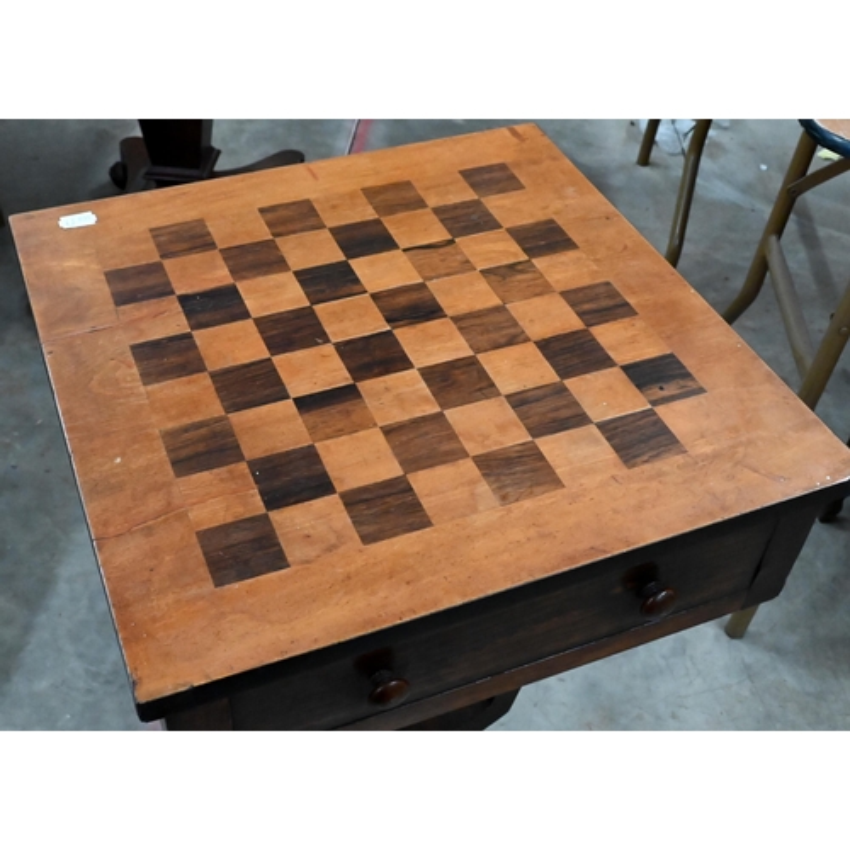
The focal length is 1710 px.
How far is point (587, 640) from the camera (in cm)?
117.0
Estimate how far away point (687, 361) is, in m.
1.232
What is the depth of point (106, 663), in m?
1.480
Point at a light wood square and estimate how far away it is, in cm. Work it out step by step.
Location: (453, 492)
Edge pixels: (412, 485), (495, 497)
Size in pixels = sqrt((495 - 412)^2 + (497 - 485)^2) = 84 px
True size: about 5.5 cm
Depth = focal length * true size / size in pixels = 1710 * 5.5 / 84 = 112.0 cm
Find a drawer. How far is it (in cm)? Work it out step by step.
Location: (505, 631)
Edge pixels: (235, 718), (765, 544)
Size in pixels = sqrt((765 - 235)^2 + (718 - 544)^2) = 558 px
True size: about 36.6 cm
Depth = focal length * true size / size in pixels = 1710 * 36.6 / 558 = 112.2 cm
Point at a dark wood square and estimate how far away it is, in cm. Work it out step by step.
Location: (242, 549)
Edge pixels: (204, 555), (279, 546)
Size in pixels = sqrt((279 - 204)^2 + (555 - 546)^2) = 76 px
True size: about 4.8 cm
Depth = focal length * true size / size in pixels = 1710 * 4.8 / 76 = 108.0 cm
